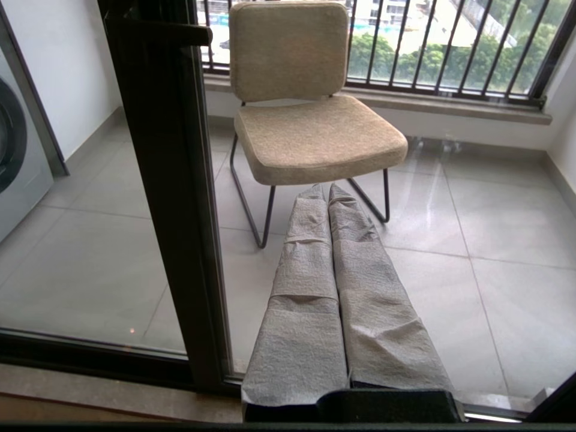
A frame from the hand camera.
the spot at <477, 207> z distance from camera (meters)	1.80
depth at the spot at <543, 374> (meters)	1.21
the spot at <57, 182> z distance from camera (meters)	1.85
depth gap the spot at <545, 146> vs the spot at <33, 218> (meters)	0.33
